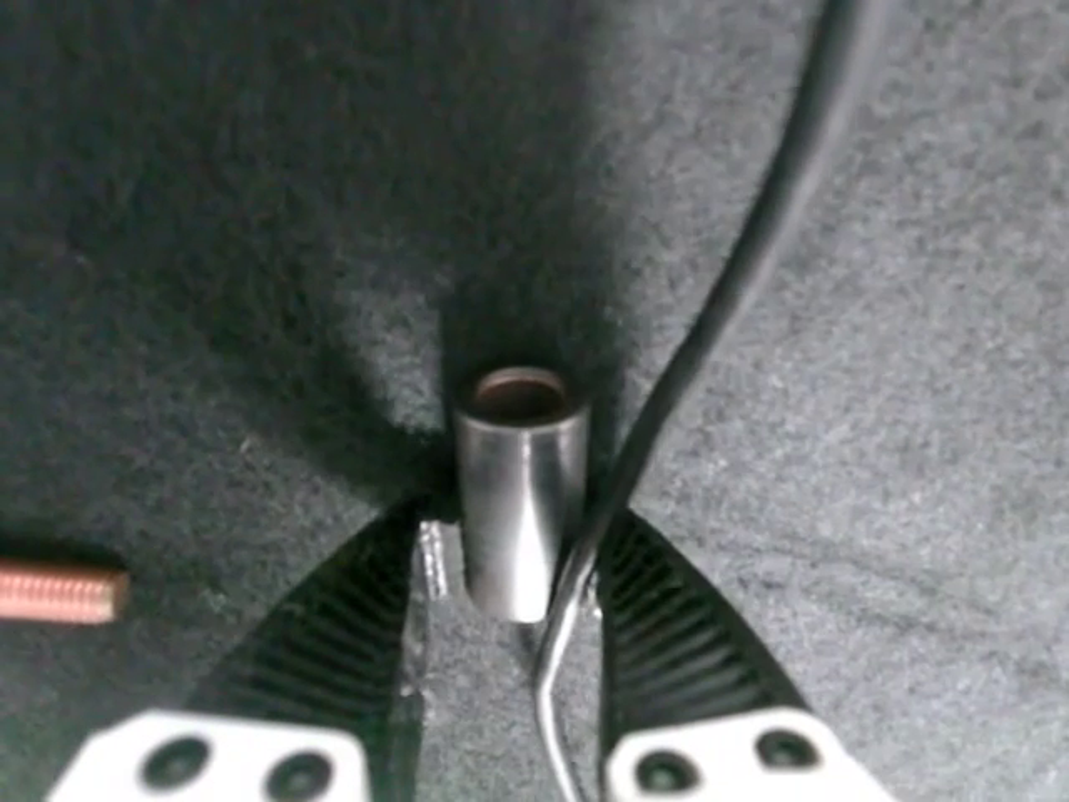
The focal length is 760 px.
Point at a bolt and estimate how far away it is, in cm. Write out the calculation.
Pixel: (60, 593)
Edges: (61, 623), (65, 564)
Apparent span = √((65 - 61)² + (623 - 564)²) = 59 px
Real span ≈ 1.2 cm
Distance from the camera = focal length · real span / apparent span = 760 · 1.2 / 59 = 15.5 cm
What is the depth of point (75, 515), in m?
0.147
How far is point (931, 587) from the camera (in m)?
0.152
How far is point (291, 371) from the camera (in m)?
0.131
